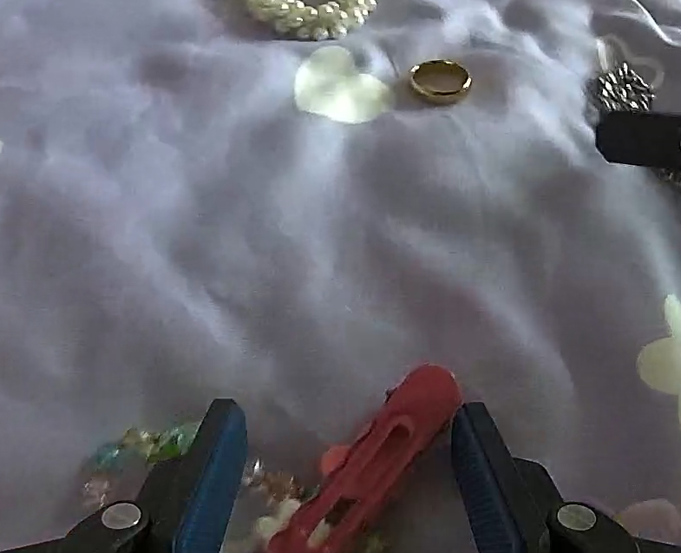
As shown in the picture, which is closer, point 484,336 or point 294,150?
point 484,336

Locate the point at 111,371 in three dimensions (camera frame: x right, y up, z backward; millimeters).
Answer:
(-61, -25, -132)

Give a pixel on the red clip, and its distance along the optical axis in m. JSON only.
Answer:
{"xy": [374, 473], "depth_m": 0.114}

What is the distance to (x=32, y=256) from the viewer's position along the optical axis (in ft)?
0.474

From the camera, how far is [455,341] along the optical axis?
138mm

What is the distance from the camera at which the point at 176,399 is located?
130 mm

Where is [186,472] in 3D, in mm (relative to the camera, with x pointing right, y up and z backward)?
(-28, -35, -88)

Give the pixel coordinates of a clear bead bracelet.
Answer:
(235,534)

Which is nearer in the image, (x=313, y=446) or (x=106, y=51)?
(x=313, y=446)

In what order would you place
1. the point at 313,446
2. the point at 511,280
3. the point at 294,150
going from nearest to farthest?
the point at 313,446
the point at 511,280
the point at 294,150

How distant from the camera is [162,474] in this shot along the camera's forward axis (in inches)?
3.49

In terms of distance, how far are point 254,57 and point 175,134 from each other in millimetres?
45

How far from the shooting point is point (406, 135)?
0.570 ft

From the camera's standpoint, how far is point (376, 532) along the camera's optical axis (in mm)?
111

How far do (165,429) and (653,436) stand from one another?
0.125 meters

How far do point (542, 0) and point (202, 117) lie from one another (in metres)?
0.170

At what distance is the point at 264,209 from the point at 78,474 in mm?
92

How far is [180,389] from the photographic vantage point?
0.430 feet

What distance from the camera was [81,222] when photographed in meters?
0.151
